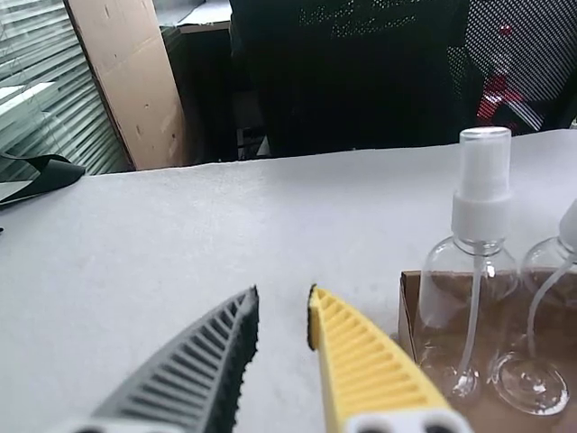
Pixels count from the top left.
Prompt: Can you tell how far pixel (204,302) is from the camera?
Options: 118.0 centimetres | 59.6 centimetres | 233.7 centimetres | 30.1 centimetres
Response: 30.1 centimetres

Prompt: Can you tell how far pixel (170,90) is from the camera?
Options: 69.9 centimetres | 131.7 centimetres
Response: 131.7 centimetres

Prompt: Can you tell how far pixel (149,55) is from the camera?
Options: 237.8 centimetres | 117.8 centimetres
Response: 117.8 centimetres

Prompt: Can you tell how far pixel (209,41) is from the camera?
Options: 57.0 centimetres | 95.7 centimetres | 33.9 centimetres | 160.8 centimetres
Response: 160.8 centimetres

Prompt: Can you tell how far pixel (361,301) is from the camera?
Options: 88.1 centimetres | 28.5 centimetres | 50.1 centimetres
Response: 28.5 centimetres

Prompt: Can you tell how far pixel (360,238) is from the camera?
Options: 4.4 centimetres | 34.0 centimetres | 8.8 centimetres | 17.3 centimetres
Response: 34.0 centimetres

